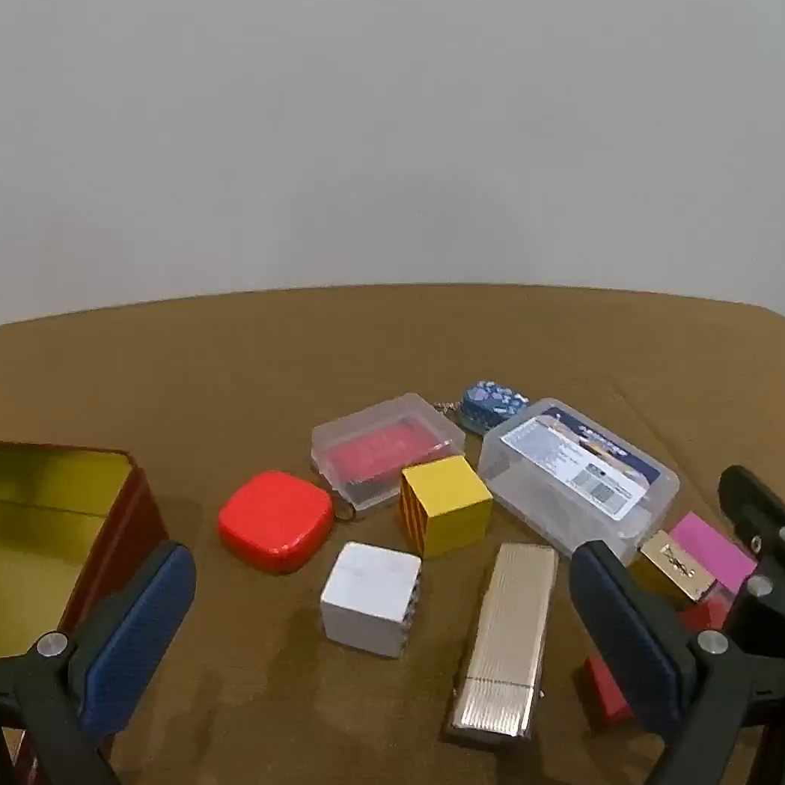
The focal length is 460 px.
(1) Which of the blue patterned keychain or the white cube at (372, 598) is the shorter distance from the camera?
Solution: the white cube
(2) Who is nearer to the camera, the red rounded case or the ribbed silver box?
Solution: the ribbed silver box
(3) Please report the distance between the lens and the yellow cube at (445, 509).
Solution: about 19 cm
